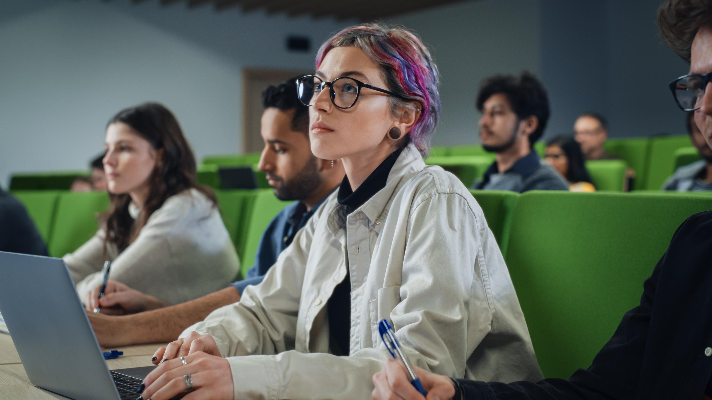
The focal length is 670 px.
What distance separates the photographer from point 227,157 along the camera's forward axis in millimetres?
6385

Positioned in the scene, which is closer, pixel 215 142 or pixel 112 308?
pixel 112 308

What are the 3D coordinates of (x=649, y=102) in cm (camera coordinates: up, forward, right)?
(126, 871, 380)

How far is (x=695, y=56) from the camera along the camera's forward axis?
846mm

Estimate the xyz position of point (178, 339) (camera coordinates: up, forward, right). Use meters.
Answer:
(-0.24, 1.13, -0.30)

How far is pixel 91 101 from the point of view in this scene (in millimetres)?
8385

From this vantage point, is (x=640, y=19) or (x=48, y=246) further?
(x=640, y=19)

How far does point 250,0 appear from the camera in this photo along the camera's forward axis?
28.9 ft

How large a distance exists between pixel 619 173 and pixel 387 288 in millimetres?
3072

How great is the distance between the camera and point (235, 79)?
373 inches

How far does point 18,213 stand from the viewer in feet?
8.56

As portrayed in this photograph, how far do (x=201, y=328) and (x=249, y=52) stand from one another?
8778 mm

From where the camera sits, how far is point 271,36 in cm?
971

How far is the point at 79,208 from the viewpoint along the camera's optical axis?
118 inches

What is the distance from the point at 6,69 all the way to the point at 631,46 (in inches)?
309

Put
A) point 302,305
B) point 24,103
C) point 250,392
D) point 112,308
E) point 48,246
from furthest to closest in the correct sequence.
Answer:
point 24,103 → point 48,246 → point 112,308 → point 302,305 → point 250,392

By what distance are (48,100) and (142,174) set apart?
6812 millimetres

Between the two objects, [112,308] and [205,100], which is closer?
[112,308]

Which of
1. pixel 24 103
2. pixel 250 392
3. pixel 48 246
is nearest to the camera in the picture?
pixel 250 392

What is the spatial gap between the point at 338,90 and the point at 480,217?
32cm

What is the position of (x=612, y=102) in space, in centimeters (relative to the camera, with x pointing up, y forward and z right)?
(133, 913, 349)

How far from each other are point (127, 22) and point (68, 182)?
15.2 feet

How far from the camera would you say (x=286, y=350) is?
1298 mm
